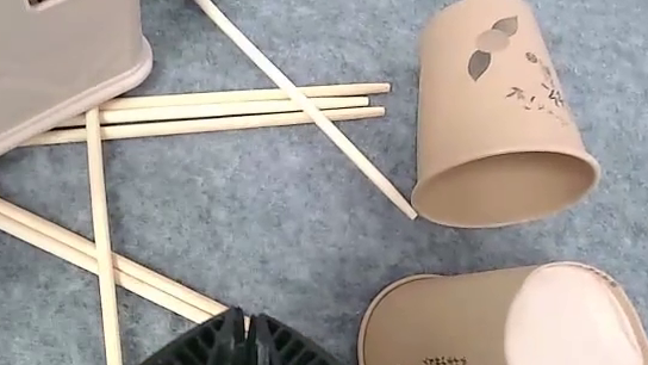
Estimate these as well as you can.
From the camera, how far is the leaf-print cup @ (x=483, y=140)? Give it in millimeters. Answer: I'd say 204mm.
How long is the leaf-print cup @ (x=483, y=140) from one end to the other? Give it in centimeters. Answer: Around 10.3cm, longest side.
